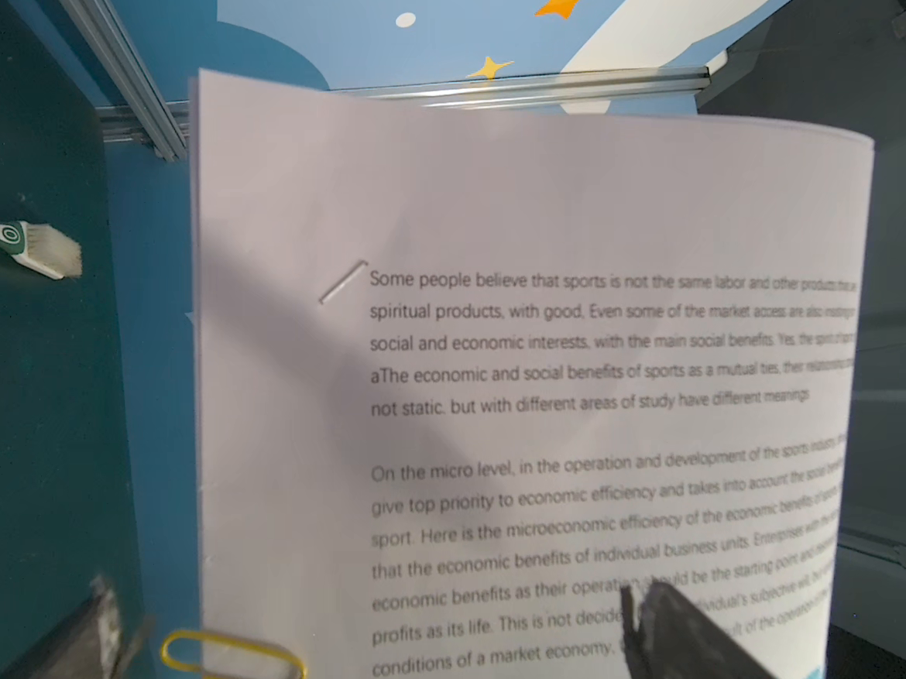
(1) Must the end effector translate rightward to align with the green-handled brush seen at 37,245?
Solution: nope
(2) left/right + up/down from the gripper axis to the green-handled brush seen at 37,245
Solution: 283 millimeters left / 67 millimeters down
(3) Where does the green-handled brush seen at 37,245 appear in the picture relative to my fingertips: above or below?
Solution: above
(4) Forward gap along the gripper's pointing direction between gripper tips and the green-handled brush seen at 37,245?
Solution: about 341 millimeters
